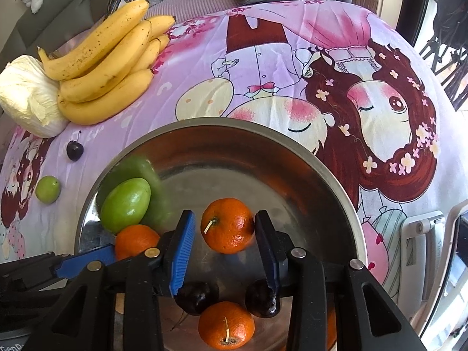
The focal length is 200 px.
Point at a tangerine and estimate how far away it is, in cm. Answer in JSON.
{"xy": [227, 225], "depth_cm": 11.3}
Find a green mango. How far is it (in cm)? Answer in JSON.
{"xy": [125, 205], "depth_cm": 14.5}
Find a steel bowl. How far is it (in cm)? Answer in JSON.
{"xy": [329, 177], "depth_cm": 10.9}
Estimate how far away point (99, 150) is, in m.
0.22
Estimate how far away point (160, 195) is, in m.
0.17
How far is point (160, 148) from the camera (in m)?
0.16
